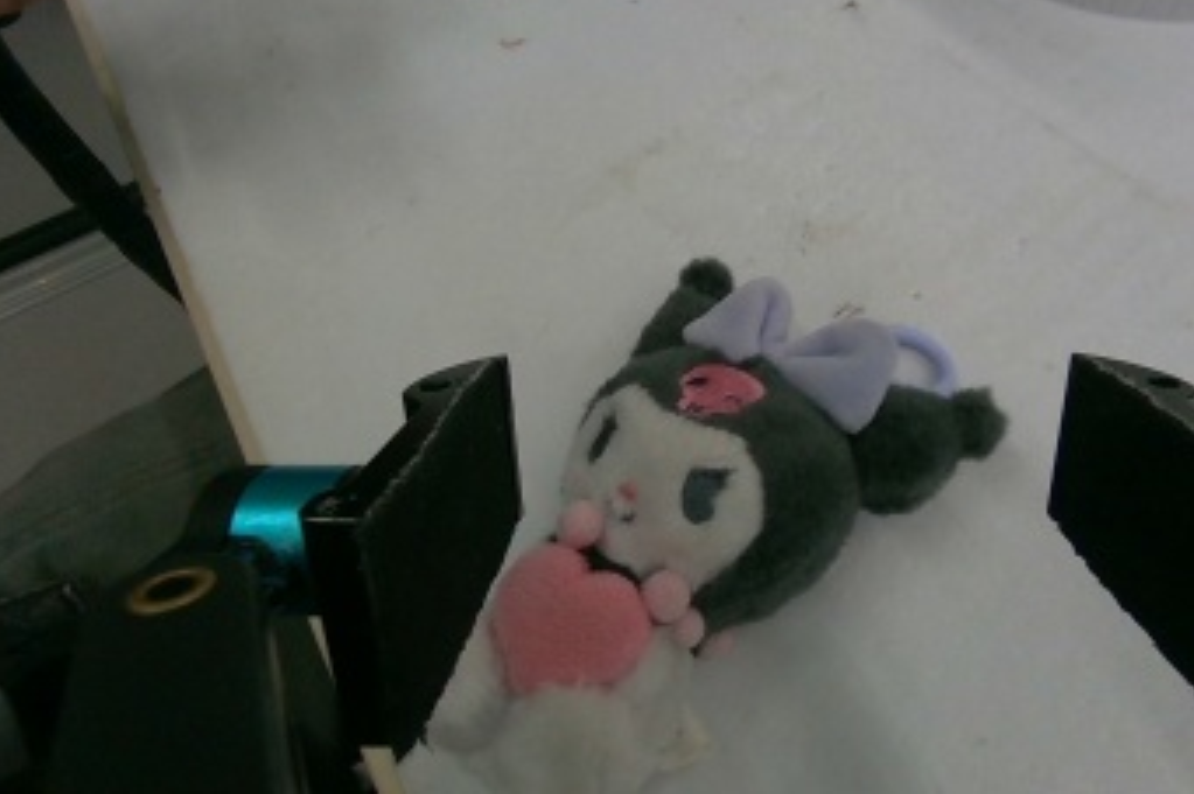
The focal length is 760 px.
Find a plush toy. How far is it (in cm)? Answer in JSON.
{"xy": [754, 435], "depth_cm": 14.8}
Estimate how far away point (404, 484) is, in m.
0.075
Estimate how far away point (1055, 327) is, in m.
0.209
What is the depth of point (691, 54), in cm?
29.1
